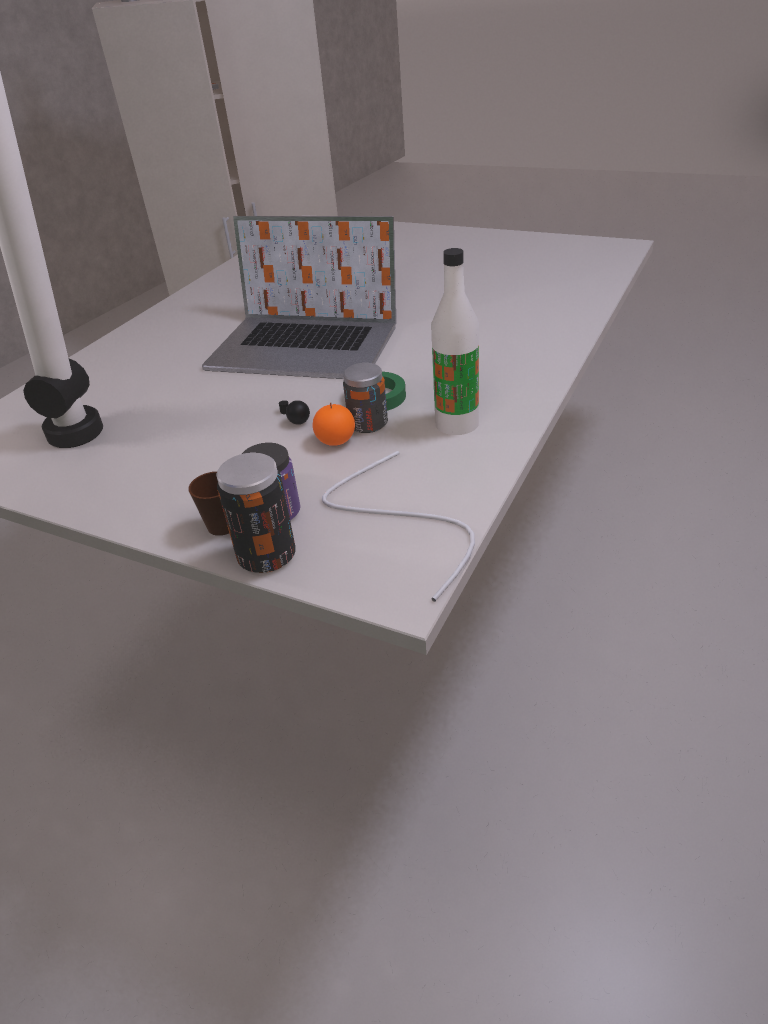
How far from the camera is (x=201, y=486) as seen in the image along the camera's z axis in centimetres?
109.7

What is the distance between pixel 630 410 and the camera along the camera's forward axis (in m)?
2.592

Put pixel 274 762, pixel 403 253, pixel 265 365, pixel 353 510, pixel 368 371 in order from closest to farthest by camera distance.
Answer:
1. pixel 353 510
2. pixel 368 371
3. pixel 265 365
4. pixel 274 762
5. pixel 403 253

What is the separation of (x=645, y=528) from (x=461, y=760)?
92.0 cm

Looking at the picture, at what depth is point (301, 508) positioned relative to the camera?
1.138 metres

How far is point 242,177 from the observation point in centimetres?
245.7

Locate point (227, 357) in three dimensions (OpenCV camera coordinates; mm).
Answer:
(-326, -322, 1542)

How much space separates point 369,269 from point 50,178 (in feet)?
7.873

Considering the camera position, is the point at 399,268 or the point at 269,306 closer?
the point at 269,306

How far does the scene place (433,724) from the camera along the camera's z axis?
5.407ft

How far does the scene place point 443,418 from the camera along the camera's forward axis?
1254mm

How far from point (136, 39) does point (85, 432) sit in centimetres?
146.6

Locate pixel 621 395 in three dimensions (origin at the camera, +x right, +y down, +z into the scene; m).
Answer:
(0.859, -0.421, 2.674)

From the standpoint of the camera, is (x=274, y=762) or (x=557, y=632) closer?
(x=274, y=762)

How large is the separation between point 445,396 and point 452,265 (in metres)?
0.213

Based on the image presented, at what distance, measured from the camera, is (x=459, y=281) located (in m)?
1.121

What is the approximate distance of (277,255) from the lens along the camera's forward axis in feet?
5.267
